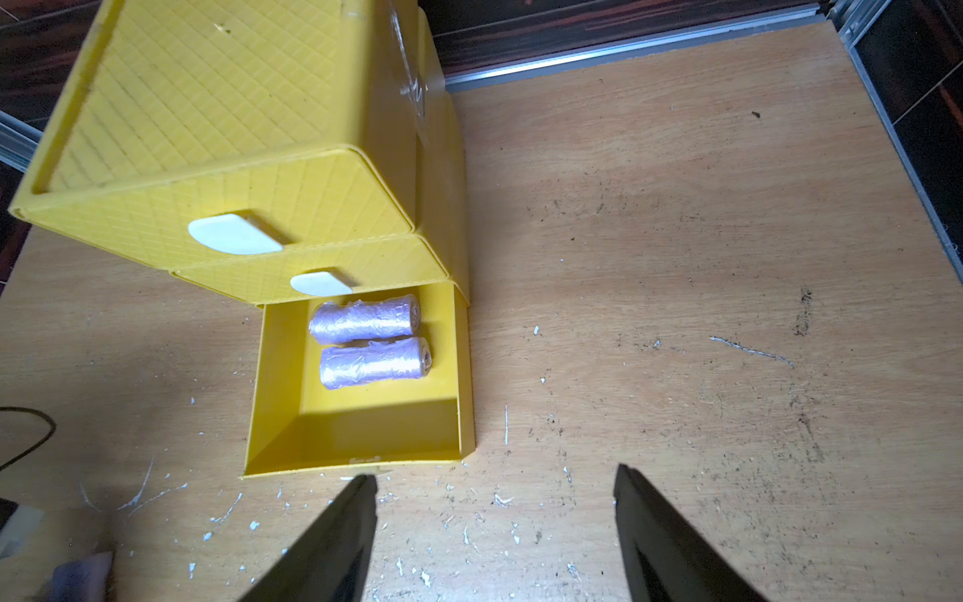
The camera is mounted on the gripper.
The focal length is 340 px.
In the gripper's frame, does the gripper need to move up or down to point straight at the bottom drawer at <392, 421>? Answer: Down.
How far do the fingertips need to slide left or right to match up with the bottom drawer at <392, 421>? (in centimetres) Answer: 9.5 cm to the left.
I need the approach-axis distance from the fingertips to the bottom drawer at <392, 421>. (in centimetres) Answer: 18.2 cm.
